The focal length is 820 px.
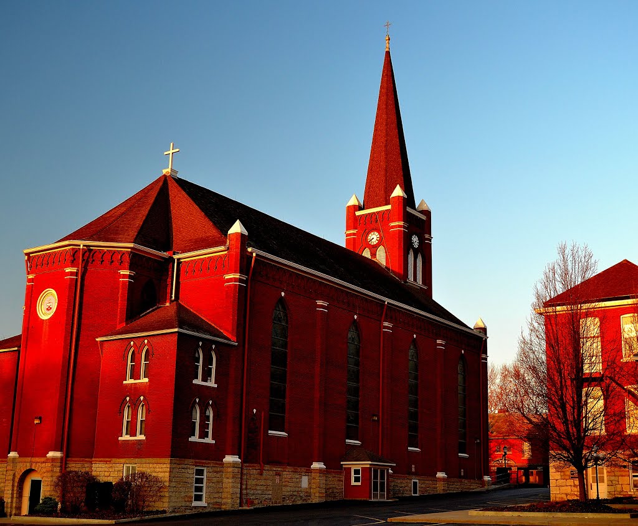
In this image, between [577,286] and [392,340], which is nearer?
[577,286]

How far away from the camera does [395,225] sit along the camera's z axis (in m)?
64.1

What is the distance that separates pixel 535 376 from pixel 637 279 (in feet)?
34.5

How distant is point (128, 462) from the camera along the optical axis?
36000 millimetres

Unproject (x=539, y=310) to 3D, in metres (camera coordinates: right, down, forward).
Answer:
(9.61, 2.07, 35.62)

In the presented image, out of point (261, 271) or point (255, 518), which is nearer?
point (255, 518)

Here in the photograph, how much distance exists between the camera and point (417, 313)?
54.3 metres

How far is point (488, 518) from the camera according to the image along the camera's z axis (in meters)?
30.9

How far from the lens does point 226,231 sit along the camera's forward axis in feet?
141

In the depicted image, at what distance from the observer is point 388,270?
2496 inches

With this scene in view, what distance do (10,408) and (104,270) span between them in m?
9.24

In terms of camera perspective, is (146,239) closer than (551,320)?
No

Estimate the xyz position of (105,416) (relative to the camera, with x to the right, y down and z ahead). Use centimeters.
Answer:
(-981, 704, 3753)

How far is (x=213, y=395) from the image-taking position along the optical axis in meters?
37.8

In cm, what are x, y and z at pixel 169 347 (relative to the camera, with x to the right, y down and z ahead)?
(-660, 372, 3612)

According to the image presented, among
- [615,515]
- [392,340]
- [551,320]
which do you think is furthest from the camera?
[392,340]

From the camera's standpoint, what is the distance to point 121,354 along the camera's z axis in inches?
1486

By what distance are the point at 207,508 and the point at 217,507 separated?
1.87 feet

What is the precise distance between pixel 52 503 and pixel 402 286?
33082 millimetres

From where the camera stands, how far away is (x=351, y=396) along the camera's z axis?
47625mm

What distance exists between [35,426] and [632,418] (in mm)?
27237

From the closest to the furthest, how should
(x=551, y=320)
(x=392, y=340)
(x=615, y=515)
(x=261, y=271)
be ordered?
(x=615, y=515) < (x=551, y=320) < (x=261, y=271) < (x=392, y=340)

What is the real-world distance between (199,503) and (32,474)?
27.1ft
